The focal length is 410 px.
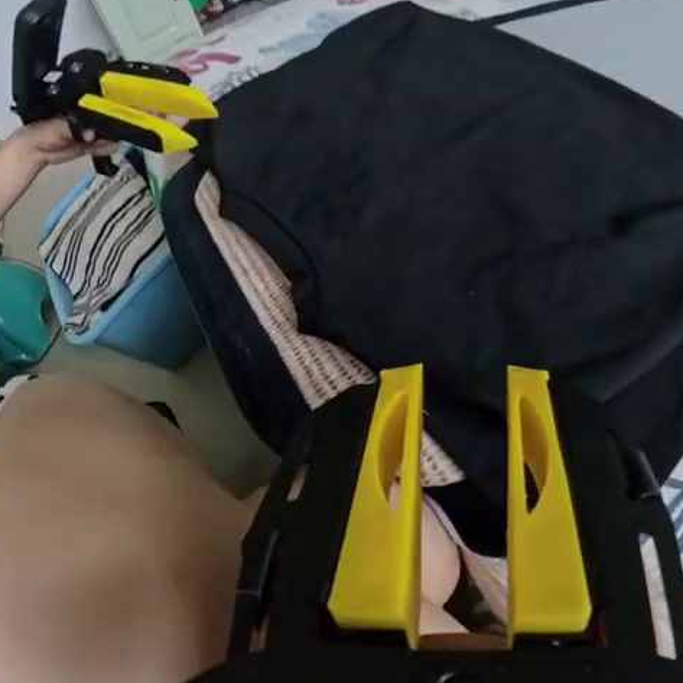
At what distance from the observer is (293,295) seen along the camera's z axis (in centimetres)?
39.4

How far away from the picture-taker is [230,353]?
1.348 feet

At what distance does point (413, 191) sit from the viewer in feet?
1.314

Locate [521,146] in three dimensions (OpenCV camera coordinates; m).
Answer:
(0.183, -0.220, 0.392)

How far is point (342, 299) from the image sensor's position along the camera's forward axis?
0.368 metres

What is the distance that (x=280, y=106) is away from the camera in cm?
55.5

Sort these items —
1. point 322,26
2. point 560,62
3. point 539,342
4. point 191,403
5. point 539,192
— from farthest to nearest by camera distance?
1. point 191,403
2. point 322,26
3. point 560,62
4. point 539,192
5. point 539,342

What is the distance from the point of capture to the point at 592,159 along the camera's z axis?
1.181 ft

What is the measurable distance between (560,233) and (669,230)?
114mm

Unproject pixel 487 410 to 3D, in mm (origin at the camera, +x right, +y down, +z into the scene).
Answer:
(107, 51, 287)

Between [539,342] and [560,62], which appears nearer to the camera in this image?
[539,342]

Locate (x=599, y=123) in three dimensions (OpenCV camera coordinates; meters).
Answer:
(0.286, -0.274, 0.384)

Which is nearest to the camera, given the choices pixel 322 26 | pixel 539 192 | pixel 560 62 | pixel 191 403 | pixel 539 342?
pixel 539 342

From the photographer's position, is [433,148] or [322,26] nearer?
[433,148]

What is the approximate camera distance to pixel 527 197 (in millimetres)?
359

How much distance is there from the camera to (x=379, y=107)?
1.589ft

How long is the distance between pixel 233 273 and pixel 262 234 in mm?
54

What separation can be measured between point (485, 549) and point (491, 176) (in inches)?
13.85

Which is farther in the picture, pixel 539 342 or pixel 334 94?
pixel 334 94

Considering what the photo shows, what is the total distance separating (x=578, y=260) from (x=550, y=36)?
0.510 metres

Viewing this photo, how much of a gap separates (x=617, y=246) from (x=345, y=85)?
433 mm

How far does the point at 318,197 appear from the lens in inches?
17.24

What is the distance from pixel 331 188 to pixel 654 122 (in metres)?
0.407
